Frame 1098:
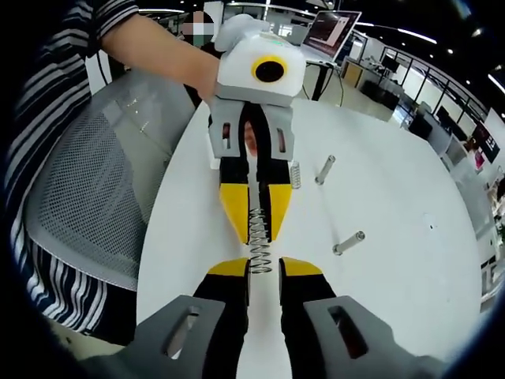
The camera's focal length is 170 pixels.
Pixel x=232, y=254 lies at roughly 19 centimeters from the camera.
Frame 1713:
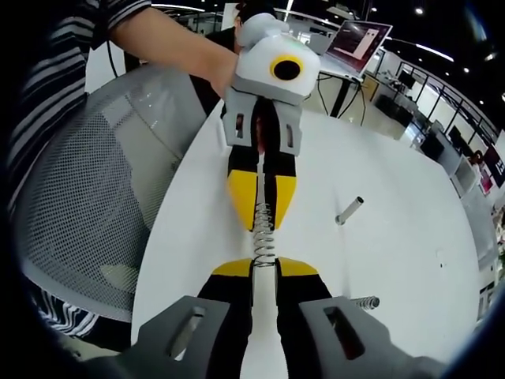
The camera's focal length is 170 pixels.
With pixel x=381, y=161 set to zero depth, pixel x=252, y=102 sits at -22 centimeters.
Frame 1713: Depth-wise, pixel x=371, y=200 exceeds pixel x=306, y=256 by 7 centimeters.
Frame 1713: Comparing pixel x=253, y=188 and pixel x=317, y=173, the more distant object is pixel x=317, y=173.
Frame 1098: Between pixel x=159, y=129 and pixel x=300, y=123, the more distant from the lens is pixel x=300, y=123.
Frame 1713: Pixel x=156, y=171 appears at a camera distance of 25 centimeters.
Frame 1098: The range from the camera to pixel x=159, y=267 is 17 centimeters.
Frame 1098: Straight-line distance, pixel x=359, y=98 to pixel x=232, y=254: 463 centimeters.
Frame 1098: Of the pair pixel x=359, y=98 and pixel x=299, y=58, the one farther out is pixel x=359, y=98.
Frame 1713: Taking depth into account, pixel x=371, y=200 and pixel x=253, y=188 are 26 centimeters apart.
